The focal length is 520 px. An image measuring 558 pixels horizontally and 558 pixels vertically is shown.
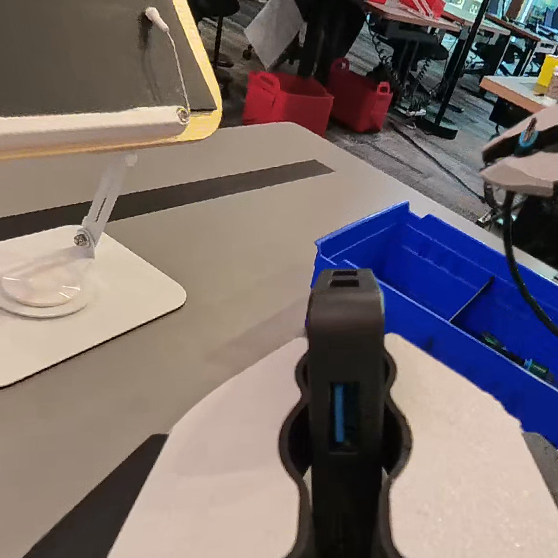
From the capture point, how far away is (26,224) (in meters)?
0.609

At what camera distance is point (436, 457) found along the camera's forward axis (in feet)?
0.264

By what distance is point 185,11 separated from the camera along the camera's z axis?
0.534 m

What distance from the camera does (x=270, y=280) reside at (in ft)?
2.065

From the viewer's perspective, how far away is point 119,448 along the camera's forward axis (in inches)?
15.22

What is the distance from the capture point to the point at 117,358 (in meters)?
0.467

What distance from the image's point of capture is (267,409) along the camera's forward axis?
9.8cm

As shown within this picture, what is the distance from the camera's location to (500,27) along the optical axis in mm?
4958

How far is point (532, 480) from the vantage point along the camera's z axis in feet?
0.241
